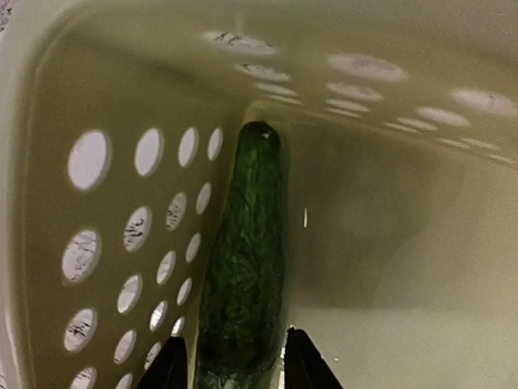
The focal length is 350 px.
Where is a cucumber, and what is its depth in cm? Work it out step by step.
Position in the image: (241, 305)
Edge pixels: (208, 268), (283, 275)
Size in the image = √((283 − 208)² + (275 − 268)²) = 75 px
Actual size ≈ 2.2 cm
Distance = focal length × actual size / size in the image = 350 × 2.2 / 75 = 10.3 cm
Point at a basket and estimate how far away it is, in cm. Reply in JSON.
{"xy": [127, 161], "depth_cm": 6.0}
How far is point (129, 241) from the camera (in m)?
0.067
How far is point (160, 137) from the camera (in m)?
0.068
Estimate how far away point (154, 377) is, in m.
0.070
